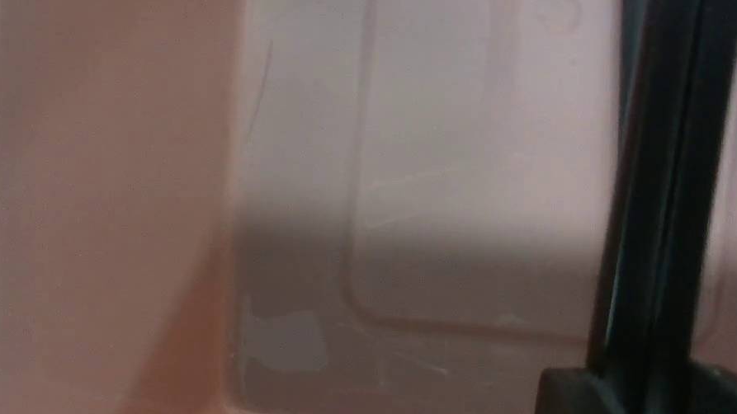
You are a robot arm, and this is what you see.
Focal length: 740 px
> Which one is more distant from the lens: the spot at pixel (80, 12) or the box floor @ (470, 139)?
The box floor @ (470, 139) is further away.
> Which is nearer in depth, the held chopsticks @ (670, 181) or the spot at pixel (502, 131)?
The held chopsticks @ (670, 181) is in front.
> Is the spot at pixel (504, 394) less than 14 inches out from the lens? Reply YES or NO.
YES
> How far away does the spot at pixel (381, 397) sit from the point where this was shot (inches)?
Looks like 8.2 inches.
> Is the spot at pixel (100, 211) nearer the camera than the spot at pixel (211, 282), or is it the reverse?
Should be the spot at pixel (100, 211).
> From the camera's point of view, is the spot at pixel (201, 110) more than 9.2 inches away? Reply YES or NO.
NO
> Between the box floor @ (470, 139) and the held chopsticks @ (670, 181), how far is it (inches)?
Roughly 3.7 inches.
